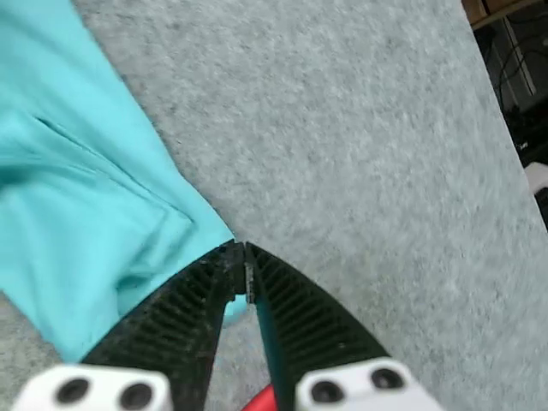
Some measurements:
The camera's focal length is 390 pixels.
The depth of the surface at (x=207, y=89) is 241 mm.
The scene depth at the surface at (x=263, y=206) is 254 mm.
Of the surface at (x=157, y=174) and the surface at (x=305, y=388), the more remote from the camera is the surface at (x=157, y=174).
The camera is separated from the surface at (x=100, y=392) by 71 mm.
The distance from the camera to the surface at (x=348, y=256) is 275 mm.
The surface at (x=484, y=288) appears at a camera distance of 314 mm.
